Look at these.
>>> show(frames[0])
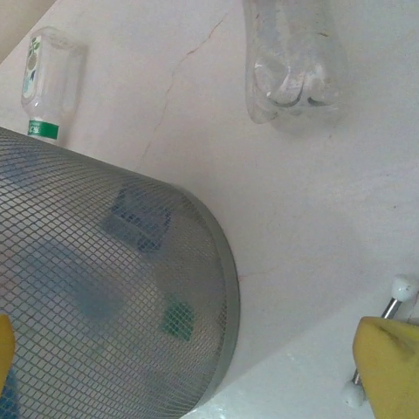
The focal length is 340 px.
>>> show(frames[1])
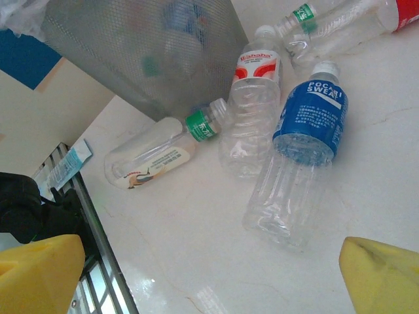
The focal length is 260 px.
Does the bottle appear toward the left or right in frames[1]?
right
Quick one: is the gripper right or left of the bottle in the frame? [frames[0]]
right
